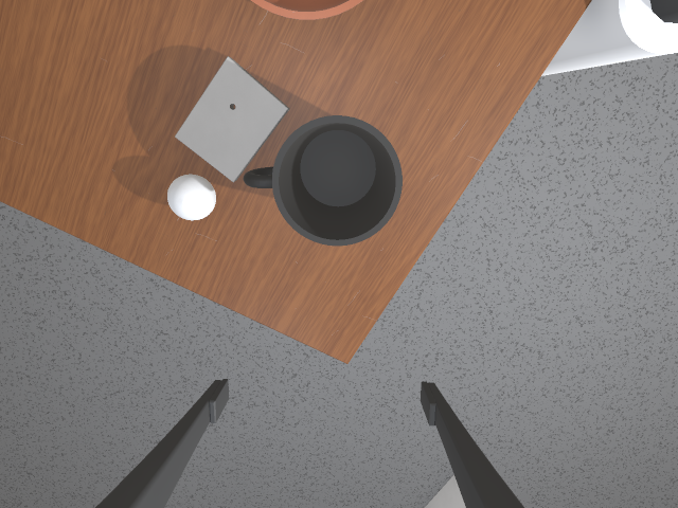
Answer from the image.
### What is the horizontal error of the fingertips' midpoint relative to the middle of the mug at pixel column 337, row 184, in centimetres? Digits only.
5.4

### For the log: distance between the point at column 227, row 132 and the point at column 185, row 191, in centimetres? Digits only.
6.0

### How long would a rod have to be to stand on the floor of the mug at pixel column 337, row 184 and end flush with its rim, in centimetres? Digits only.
7.4

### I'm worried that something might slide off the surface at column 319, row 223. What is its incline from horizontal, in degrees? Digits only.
84

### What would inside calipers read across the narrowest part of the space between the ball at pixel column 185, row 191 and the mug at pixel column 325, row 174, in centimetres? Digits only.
4.0

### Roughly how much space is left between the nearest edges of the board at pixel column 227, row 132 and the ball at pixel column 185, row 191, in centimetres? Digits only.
1.2

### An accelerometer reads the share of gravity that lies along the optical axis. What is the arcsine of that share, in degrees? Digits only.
70

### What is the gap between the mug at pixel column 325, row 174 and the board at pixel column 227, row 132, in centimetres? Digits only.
1.6

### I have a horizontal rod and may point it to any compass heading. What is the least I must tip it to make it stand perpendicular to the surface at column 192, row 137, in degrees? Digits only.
90

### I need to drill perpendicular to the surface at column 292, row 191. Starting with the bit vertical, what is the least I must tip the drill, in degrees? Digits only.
84

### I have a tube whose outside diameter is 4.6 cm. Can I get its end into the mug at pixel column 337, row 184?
yes

